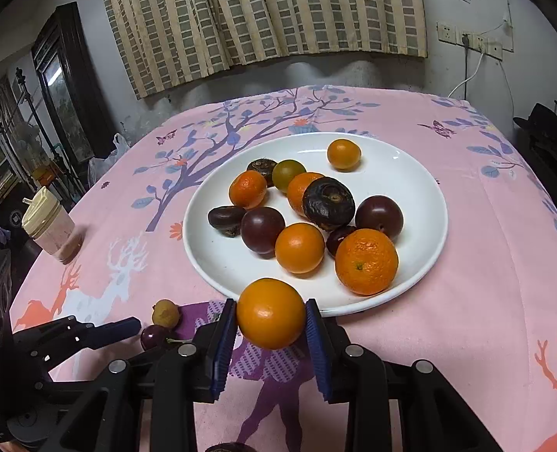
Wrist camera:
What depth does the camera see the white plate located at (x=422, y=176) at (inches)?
8.5 in
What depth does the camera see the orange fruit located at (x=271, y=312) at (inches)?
4.1 in
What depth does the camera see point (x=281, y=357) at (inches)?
5.8 in
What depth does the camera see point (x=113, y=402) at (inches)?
1.5 in
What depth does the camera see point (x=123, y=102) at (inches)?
45.8 in
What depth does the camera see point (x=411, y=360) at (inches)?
4.9 in
